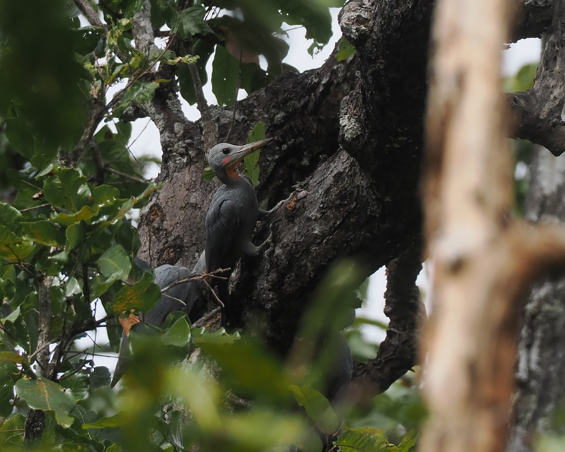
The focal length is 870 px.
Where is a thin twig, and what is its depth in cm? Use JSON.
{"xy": [197, 277], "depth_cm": 175.3}
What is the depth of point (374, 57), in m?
1.664
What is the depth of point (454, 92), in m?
0.918
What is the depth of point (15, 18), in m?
0.887
